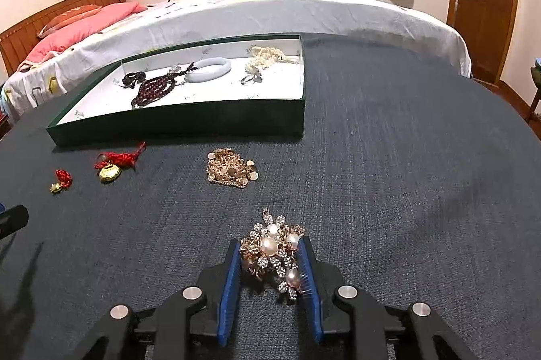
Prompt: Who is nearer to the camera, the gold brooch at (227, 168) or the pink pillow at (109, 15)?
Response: The gold brooch.

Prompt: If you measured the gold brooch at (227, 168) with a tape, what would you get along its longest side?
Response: 3.9 centimetres.

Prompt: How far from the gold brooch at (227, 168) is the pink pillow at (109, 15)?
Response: 164.6 centimetres.

